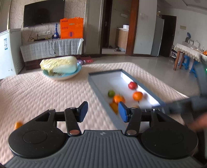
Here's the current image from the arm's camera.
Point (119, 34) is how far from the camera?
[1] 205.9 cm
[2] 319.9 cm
2
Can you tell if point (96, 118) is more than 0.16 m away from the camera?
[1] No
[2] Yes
2
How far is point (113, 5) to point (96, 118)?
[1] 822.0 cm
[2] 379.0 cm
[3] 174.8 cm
2
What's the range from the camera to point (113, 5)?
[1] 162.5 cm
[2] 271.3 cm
2
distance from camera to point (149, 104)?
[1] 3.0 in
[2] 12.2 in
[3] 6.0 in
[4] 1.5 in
2
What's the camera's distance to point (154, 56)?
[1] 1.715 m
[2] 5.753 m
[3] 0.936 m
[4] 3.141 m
4
